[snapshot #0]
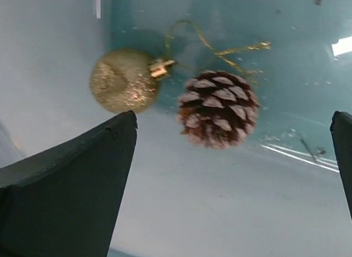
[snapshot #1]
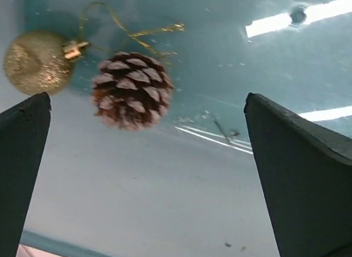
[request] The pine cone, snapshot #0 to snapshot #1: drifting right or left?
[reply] left
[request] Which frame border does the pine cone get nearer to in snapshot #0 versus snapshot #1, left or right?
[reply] right
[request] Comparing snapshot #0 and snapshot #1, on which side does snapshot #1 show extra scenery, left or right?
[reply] right
